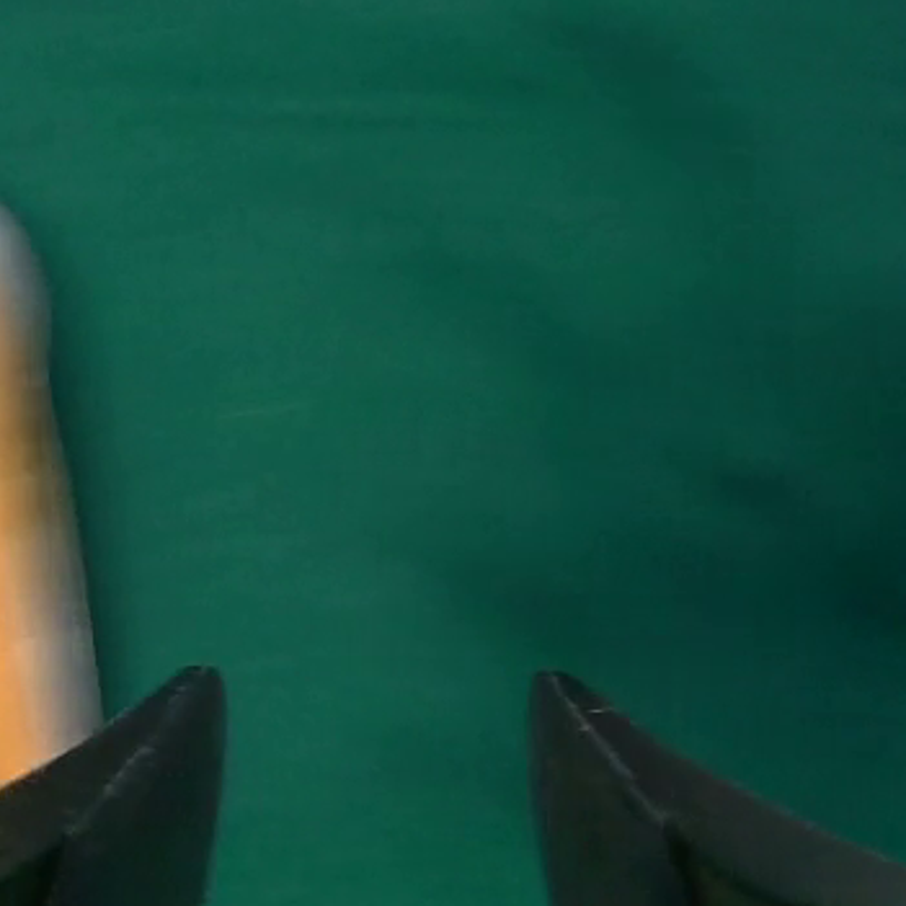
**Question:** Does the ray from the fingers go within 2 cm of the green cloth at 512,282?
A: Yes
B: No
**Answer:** B

